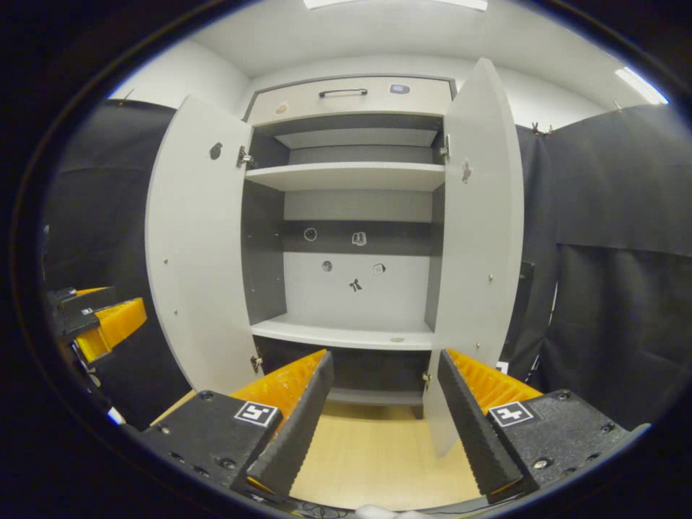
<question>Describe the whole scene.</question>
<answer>A robot gripper with black and orange fingers faces a piece of white and grey furniture with shelves, in a room with pale walls and ceiling lights. A few small stickers are scattered over its surfaces, and black sheets hang on both sides. The floor in front is light wood-coloured.</answer>
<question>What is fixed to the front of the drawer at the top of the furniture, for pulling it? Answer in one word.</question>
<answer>Handle</answer>
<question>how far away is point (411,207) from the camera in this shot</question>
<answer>74.4cm</answer>
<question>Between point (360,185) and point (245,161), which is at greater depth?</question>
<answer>Point (360,185)</answer>
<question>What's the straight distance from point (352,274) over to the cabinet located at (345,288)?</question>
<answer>6.4cm</answer>
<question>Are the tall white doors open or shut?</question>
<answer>Both of the tall white doors are open.</answer>
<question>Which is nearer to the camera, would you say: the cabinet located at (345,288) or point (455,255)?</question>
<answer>Point (455,255)</answer>
